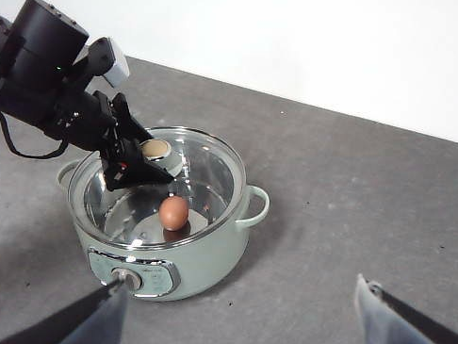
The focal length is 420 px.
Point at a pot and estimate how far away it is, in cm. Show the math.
Position in the image: (163, 265)
Edges: (84, 249), (245, 180)
Size in the image = √((245 - 84)² + (249 - 180)²) = 175 px
Real size ≈ 22.5 cm
Distance from the camera = focal length × real size / size in the image = 420 × 22.5 / 175 = 54.0 cm
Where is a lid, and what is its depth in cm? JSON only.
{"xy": [120, 218], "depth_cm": 64.5}
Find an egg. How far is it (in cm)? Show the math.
Position in the image: (173, 206)
Edges: (173, 196), (173, 230)
Size in the image = 230 - 196 = 34 px
Real size ≈ 4.9 cm
Distance from the camera = focal length × real size / size in the image = 420 × 4.9 / 34 = 60.5 cm
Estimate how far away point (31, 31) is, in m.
0.398
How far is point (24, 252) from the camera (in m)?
0.655
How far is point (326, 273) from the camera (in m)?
0.631
